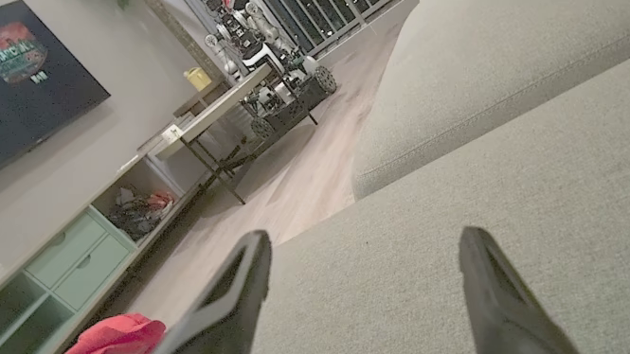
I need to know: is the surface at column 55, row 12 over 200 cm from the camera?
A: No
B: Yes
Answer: B
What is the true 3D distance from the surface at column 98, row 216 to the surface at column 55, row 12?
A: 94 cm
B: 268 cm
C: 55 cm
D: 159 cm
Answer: D
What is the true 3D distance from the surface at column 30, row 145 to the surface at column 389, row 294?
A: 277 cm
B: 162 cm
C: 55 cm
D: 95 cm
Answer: A
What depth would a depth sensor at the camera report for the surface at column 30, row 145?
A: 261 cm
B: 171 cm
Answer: A
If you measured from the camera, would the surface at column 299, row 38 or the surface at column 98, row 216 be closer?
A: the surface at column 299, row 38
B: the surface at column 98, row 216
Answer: B
